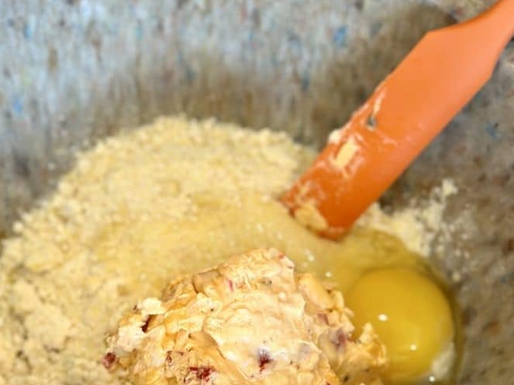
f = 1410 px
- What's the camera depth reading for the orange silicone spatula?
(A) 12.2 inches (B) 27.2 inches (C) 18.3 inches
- C
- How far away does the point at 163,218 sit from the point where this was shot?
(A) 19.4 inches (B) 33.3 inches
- A
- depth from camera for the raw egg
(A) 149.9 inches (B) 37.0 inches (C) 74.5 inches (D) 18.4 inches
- D
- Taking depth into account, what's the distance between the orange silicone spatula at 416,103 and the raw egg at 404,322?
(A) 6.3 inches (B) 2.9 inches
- B
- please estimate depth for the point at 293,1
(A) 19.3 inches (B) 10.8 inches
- A
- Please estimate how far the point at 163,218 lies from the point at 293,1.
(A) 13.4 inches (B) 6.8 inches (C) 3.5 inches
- C
